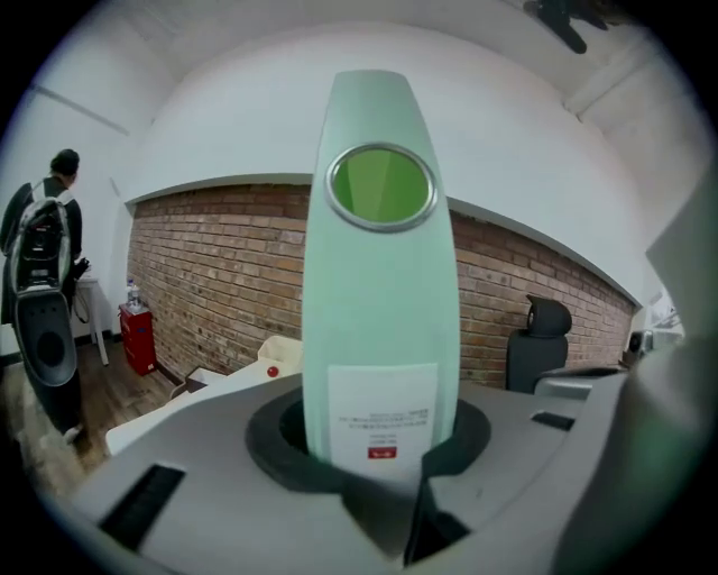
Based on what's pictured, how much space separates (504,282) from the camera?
25.53 inches

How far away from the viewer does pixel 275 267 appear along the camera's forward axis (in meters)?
0.699

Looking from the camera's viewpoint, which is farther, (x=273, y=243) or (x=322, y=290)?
(x=273, y=243)

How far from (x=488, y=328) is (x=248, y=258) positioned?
1.163 m

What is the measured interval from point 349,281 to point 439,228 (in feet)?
0.147

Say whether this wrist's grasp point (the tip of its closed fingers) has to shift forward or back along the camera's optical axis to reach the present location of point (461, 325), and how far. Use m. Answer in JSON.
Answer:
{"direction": "forward", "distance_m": 0.556}

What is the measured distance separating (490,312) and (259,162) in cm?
119.3

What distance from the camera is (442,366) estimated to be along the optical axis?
5.7 cm

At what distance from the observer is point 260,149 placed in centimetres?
53.5

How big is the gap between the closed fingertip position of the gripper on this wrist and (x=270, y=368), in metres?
0.406

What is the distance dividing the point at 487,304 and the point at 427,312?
0.807 meters

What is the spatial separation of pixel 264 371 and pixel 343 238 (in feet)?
1.669

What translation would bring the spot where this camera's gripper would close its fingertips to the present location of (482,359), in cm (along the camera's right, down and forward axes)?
(56.8, 30.1, 56.0)

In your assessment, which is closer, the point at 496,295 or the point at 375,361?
the point at 375,361

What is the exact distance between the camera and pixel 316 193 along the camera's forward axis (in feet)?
0.228

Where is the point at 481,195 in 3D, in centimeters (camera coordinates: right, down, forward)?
(43.9, -33.1, 50.3)

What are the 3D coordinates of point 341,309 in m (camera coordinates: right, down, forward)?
(-0.008, 0.009, 0.062)

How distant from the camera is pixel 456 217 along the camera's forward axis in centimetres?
64.4

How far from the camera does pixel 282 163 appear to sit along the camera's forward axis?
53.7cm

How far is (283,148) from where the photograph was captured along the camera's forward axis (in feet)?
1.743

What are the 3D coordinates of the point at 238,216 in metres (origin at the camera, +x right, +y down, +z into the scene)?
(-0.615, -0.346, 0.696)

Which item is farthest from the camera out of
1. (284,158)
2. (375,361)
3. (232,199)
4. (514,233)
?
(232,199)

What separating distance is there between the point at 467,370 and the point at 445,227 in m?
0.871

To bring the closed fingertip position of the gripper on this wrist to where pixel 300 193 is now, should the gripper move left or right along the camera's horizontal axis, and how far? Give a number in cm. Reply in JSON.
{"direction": "left", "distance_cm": 28.5}

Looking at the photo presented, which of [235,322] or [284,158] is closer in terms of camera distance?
[284,158]

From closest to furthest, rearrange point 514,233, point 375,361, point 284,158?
point 375,361 < point 284,158 < point 514,233

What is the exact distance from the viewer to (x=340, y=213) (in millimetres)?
67
